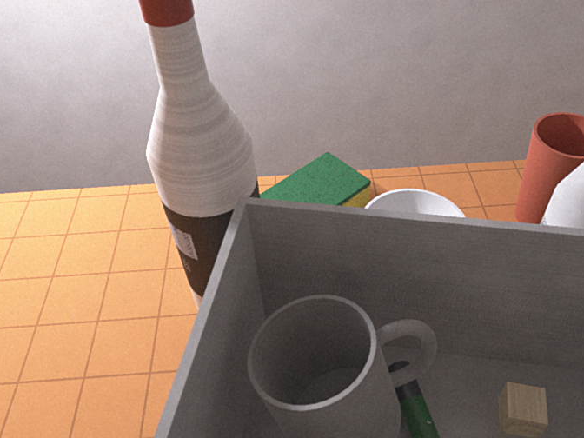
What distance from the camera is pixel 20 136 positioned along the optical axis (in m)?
1.015

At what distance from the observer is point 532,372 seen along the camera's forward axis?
44.6 cm

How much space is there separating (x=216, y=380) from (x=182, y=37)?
21.0 cm

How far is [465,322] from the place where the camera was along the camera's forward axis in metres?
0.424

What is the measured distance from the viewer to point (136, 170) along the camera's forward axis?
42.87 inches

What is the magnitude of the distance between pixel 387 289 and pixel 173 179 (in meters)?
0.181

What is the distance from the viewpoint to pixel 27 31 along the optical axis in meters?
0.866

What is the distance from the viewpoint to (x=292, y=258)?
40.3 cm

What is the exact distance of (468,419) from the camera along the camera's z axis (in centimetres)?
42.3

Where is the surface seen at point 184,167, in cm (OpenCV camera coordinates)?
(-7.2, -3.5, 35.8)

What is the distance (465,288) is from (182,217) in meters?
0.216

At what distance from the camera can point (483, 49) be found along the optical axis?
915mm

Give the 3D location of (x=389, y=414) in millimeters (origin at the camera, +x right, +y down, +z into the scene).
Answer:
(63, 126, 340)

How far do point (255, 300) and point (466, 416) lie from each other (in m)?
0.194

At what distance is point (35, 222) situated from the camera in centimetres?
60.5

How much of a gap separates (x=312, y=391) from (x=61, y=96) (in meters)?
0.780

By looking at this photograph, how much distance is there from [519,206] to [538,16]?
486 mm

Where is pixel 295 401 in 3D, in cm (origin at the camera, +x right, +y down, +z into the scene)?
(0.2, 13.5, 39.3)
